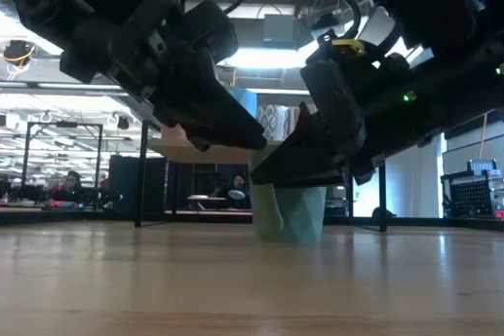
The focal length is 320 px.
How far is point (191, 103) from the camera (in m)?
0.26
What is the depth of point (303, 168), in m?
0.25
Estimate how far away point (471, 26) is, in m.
0.23
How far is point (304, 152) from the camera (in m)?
0.26
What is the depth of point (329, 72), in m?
0.19
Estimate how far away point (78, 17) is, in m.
0.31
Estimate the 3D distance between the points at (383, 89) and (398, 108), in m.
0.02
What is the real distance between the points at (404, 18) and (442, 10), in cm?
2.6
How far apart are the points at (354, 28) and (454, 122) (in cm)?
10.2
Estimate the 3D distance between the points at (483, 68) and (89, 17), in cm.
32.9
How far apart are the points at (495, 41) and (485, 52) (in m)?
0.01
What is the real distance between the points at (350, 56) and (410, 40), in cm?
4.5
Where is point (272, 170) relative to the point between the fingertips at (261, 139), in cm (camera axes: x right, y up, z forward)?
0.9, -2.7, -0.5
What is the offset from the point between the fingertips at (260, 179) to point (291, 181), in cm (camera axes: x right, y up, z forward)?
2.9, -0.2, 0.4
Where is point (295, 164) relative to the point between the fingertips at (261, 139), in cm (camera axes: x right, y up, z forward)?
2.7, -2.2, -1.7
